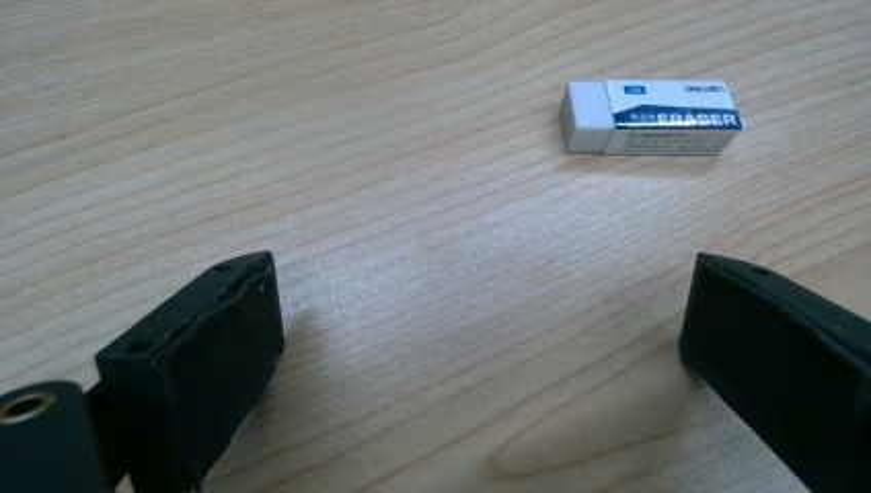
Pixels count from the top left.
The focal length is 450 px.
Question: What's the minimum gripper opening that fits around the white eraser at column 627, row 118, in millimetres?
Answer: About 19 mm.

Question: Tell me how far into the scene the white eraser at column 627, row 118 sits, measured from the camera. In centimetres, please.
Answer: Maybe 11.5 cm.

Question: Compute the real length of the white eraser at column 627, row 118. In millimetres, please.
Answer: It's about 45 mm long.

